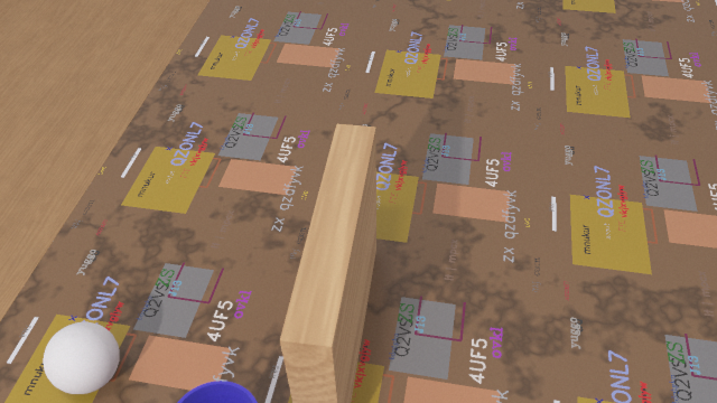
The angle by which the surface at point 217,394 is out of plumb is 0 deg.
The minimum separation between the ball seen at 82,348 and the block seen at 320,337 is 11.9 centimeters.
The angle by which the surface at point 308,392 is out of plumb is 0 deg.
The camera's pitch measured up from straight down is 43 deg.
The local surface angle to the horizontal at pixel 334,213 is 0 deg.
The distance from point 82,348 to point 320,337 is 16.9 centimeters.
